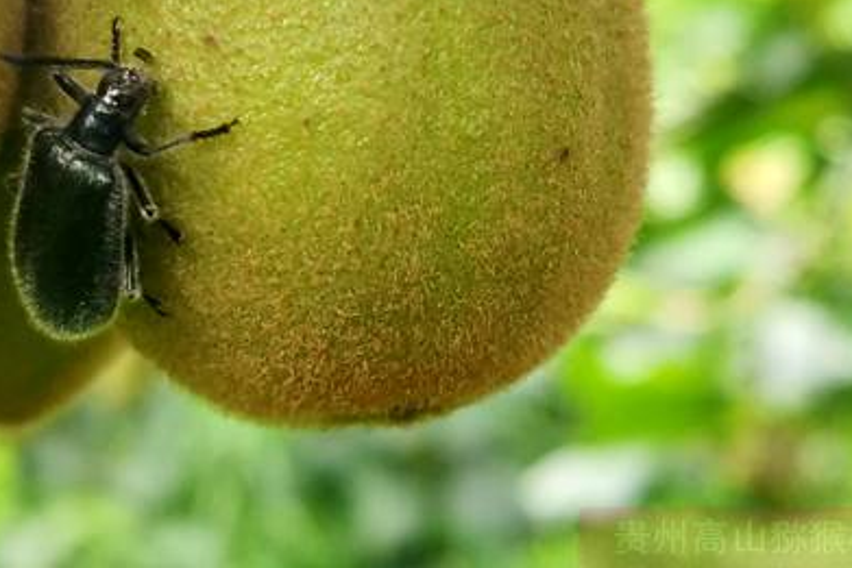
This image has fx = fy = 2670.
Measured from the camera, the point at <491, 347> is 0.20 m away.
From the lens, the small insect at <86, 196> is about 0.20 m away.
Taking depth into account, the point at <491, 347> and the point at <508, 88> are 0.02 m apart.
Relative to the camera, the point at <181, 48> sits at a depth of 0.19 m.
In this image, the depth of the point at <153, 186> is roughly 0.20 m.
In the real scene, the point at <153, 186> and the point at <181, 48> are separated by 0.01 m, point to point.
